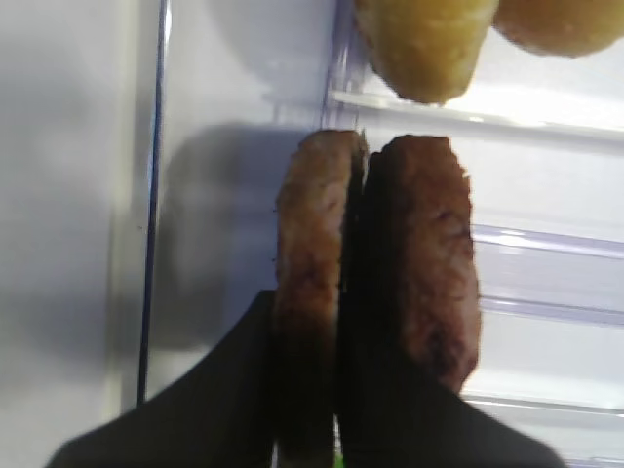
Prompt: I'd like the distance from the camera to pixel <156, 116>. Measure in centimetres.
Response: 17.0 centimetres.

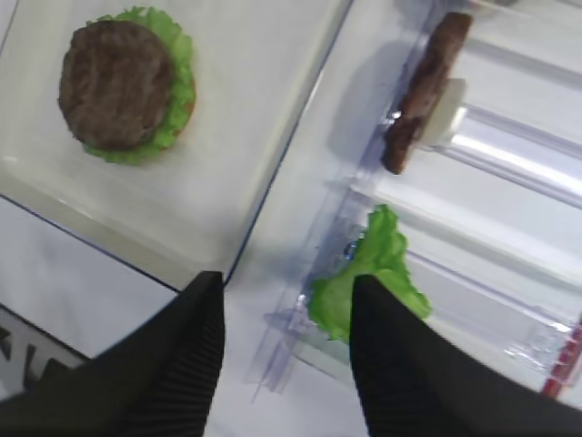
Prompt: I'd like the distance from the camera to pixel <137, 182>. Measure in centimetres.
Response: 35.3 centimetres.

